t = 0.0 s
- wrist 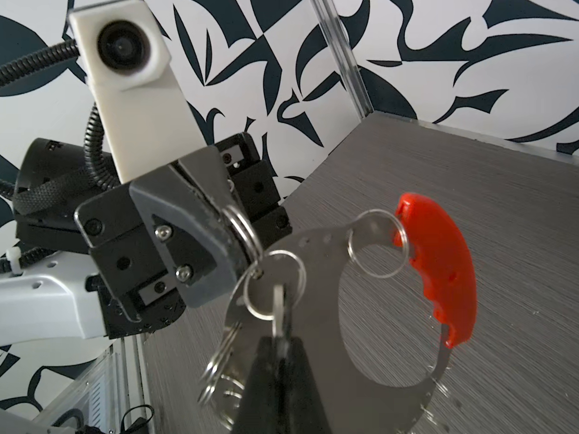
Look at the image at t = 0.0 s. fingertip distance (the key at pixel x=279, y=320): 8 mm
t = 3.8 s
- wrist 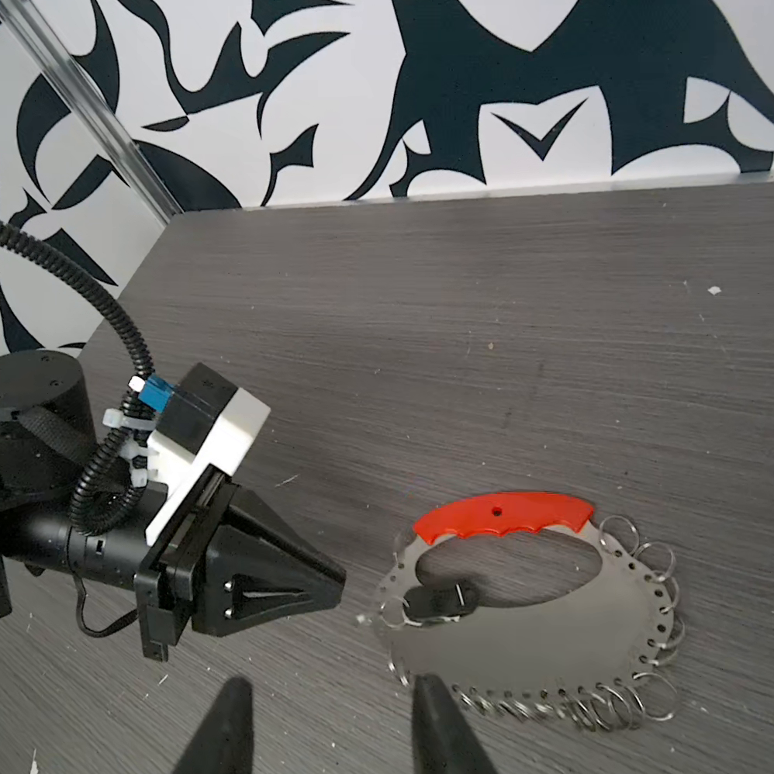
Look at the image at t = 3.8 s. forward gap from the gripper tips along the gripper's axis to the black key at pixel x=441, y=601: 193 mm
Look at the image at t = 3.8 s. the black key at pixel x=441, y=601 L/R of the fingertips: right
